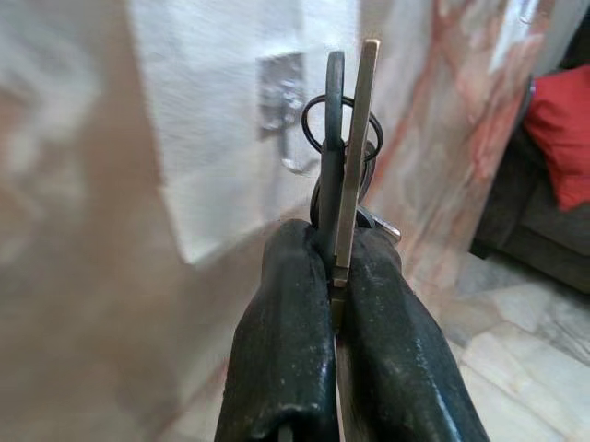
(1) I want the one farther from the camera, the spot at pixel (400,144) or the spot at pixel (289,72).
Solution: The spot at pixel (400,144)
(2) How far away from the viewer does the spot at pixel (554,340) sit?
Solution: 1077 mm
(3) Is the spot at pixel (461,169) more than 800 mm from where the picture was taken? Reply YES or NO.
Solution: NO
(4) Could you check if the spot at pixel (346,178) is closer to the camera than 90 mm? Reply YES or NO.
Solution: YES
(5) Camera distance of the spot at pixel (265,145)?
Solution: 127 mm
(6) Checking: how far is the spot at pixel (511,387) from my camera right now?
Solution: 969 mm
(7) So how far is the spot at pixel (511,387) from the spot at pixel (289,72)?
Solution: 1135 mm
